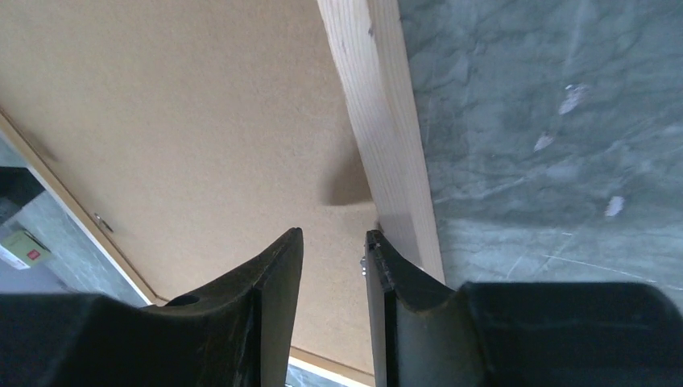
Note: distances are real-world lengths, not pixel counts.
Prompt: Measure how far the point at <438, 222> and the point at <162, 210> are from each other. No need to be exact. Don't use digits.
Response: nineteen centimetres

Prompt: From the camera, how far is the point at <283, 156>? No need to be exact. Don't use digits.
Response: fifteen centimetres

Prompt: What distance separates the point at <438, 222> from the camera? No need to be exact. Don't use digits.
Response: fifteen centimetres

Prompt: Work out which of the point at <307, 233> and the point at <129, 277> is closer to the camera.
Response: the point at <307, 233>

